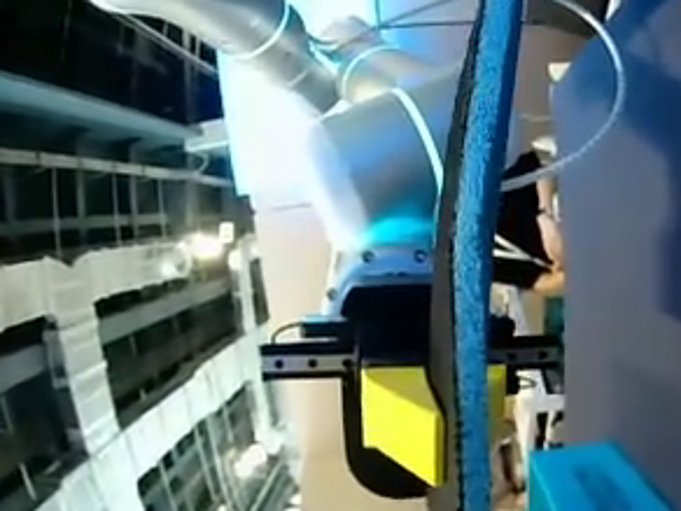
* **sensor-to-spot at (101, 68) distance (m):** 5.66
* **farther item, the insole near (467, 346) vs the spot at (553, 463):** spot at (553, 463)
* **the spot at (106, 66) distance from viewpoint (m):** 5.73
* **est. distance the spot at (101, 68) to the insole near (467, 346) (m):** 6.94
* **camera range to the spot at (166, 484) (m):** 6.23
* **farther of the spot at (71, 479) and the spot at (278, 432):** spot at (278, 432)
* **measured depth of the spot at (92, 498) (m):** 4.55
